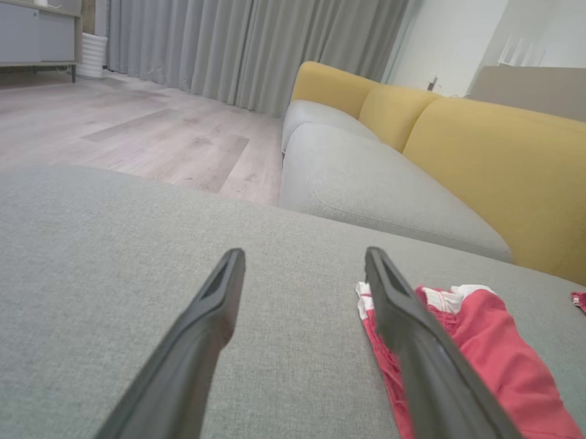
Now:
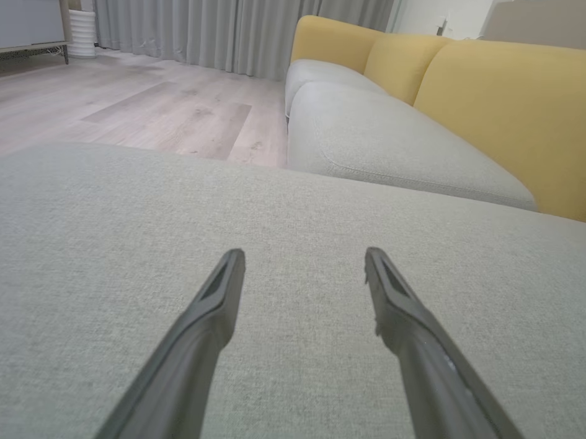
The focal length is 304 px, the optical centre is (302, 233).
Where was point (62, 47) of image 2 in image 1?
[71, 67]
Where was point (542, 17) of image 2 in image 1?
[522, 83]
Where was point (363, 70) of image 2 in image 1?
[357, 115]
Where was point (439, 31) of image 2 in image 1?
[430, 87]
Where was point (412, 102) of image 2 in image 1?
[402, 150]
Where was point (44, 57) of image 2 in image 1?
[51, 74]
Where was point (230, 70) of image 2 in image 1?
[232, 103]
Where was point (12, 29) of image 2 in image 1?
[24, 45]
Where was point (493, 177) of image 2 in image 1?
[472, 227]
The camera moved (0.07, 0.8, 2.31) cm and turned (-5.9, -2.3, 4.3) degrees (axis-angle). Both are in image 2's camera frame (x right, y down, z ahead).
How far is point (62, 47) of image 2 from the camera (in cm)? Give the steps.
In image 1: (71, 67)
Lens distortion: too large to triangulate
Depth ≈ 220.2 cm
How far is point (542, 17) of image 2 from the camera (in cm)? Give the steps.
In image 1: (522, 83)
Lens distortion: too large to triangulate
Depth ≈ 115.7 cm
